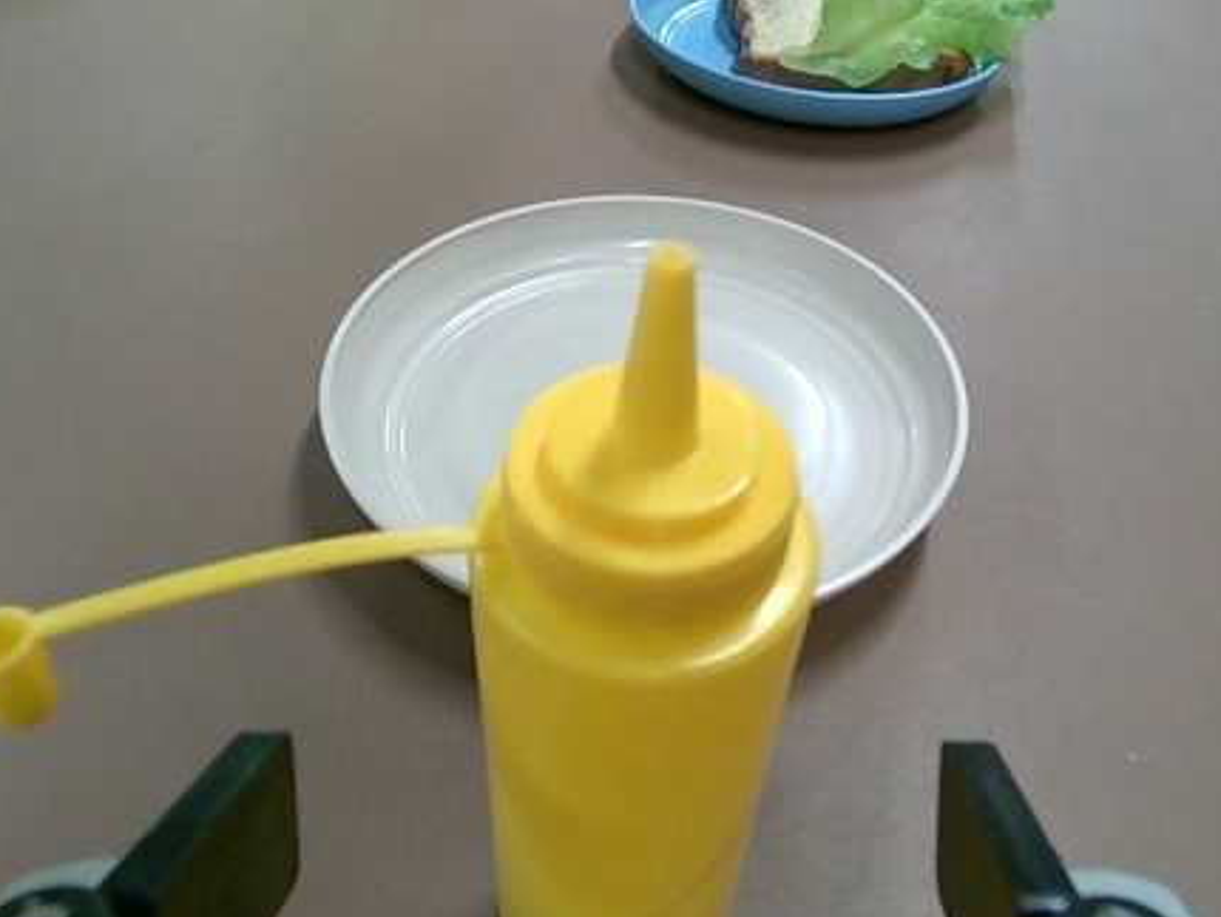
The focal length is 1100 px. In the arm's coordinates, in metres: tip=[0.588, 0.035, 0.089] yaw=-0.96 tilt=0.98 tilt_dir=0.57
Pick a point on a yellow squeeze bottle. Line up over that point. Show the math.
Yellow squeeze bottle: at (640, 660)
Where the gripper would land: (627, 765)
Error right in the picture ≈ 0.001 m
Error up in the picture ≈ -0.009 m, after correcting for the viewing angle (in raw pixels, the point is above the landing spot)
Picture right, in the arm's axes = (cos(yaw), sin(yaw)) = (cos(-0.96), sin(-0.96)) = (0.574, -0.819)
Picture up, in the arm's axes = (-sin(yaw), cos(yaw)) = (0.819, 0.574)
Move = error right × picture right + error up × picture up = 0.001 × (0.574, -0.819) + (-0.009) × (0.819, 0.574) = (-0.007, -0.006) m
Target = tip + move = (0.588, 0.035) + (-0.007, -0.006) = (0.581, 0.029) m
Length of the move = √((-0.007)² + (-0.006)²) = 0.009 m
Already lined up (within 0.02 m)? 0.009 < 0.02, so yes
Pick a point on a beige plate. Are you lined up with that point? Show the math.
Beige plate: at (878, 390)
Where the gripper would land: (627, 765)
Error right in the picture ≈ 0.078 m
Error up in the picture ≈ 0.183 m
Picture right, in the arm's axes = (cos(yaw), sin(yaw)) = (cos(-0.96), sin(-0.96)) = (0.574, -0.819)
Picture up, in the arm's axes = (-sin(yaw), cos(yaw)) = (0.819, 0.574)
Move = error right × picture right + error up × picture up = 0.078 × (0.574, -0.819) + 0.183 × (0.819, 0.574) = (0.195, 0.041) m
Target = tip + move = (0.588, 0.035) + (0.195, 0.041) = (0.783, 0.076) m
Length of the move = √(0.195² + 0.041²) = 0.199 m
Lined up (within 0.02 m)? 0.199 ≥ 0.02, so no
